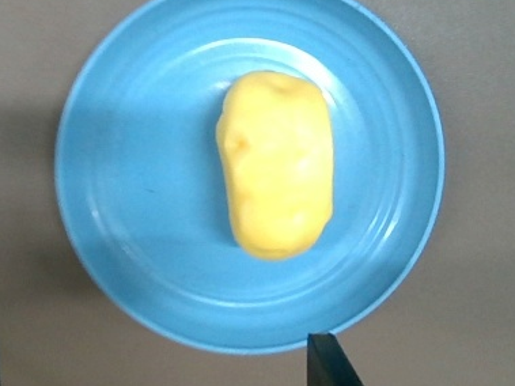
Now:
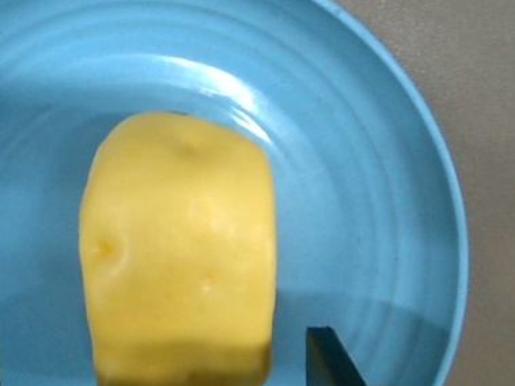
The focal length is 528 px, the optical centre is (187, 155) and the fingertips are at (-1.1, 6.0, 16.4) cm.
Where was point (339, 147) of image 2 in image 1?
[362, 88]
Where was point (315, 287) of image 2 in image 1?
[354, 177]
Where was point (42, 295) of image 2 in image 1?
[183, 193]
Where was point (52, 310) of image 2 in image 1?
[192, 199]
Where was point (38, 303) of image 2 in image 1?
[183, 196]
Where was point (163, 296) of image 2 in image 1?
[276, 167]
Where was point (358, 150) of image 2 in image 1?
[374, 89]
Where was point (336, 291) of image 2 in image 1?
[366, 179]
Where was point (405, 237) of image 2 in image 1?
[406, 141]
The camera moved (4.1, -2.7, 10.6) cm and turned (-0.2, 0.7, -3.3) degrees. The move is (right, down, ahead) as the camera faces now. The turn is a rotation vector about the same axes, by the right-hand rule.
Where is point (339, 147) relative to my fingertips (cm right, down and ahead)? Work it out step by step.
Match in image 1: (362, 88)
Lens distortion: small
Without the rotation = (362, 88) rotated by (0.2, -0.7, 3.3) degrees = (359, 96)
Disparity in y = 96 - 147 = -51 px
Pixels from centre = 96 - 155 = -59 px
Depth = (focal length · move down - pixels from centre · move ahead) / disparity = (528 · (-2.7) - (-59) · 10.6) / (-51) = (-1425.6 - (-625.4)) / (-51) = -800.2 / (-51) = 15.7 cm
Right of the camera = (x - centre x) · depth / focal length = (339 - 187) · 15.7 / 528 = 4.5 cm
Down from the camera = (y - centre y) · depth / focal length = (147 - 155) · 15.7 / 528 = -0.2 cm
From the fingertips = (right, down, depth) - fingertips = (4.5, -0.2, 15.7) - (-1.1, 6.0, 16.4) = (5.6, -6.2, -0.7) cm
Would the fingertips close on that exact spot? no
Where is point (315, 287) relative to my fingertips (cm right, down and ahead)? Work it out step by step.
Match in image 1: (354, 177)
Lens distortion: small
Without the rotation = (354, 177) rotated by (0.2, -0.7, 3.3) degrees = (345, 184)
Disparity in y = 184 - 287 = -103 px
Pixels from centre = 184 - 155 = 29 px
Depth = (focal length · move down - pixels from centre · move ahead) / disparity = (528 · (-2.7) - 29 · 10.6) / (-103) = (-1425.6 - 307.4) / (-103) = -1733 / (-103) = 16.8 cm
Right of the camera = (x - centre x) · depth / focal length = (315 - 187) · 16.8 / 528 = 4.1 cm
Down from the camera = (y - centre y) · depth / focal length = (287 - 155) · 16.8 / 528 = 4.2 cm
From the fingertips = (right, down, depth) - fingertips = (4.1, 4.2, 16.8) - (-1.1, 6.0, 16.4) = (5.2, -1.8, 0.4) cm
Would the fingertips close on that exact spot? no
